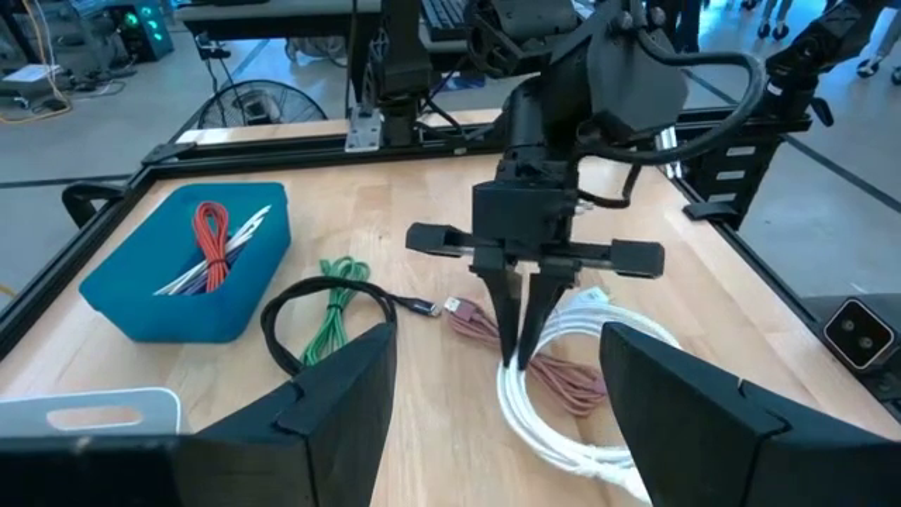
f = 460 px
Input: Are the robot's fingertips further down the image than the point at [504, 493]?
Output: No.
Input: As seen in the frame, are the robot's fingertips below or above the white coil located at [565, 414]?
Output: In the frame, the robot's fingertips are above the white coil located at [565, 414].
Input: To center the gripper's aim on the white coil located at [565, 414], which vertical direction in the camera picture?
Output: Nudge it down.
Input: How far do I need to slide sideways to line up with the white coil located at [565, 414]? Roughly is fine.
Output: Close to 3 inches to the right.
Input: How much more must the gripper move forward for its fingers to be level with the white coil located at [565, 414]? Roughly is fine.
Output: Approx. 7 inches.
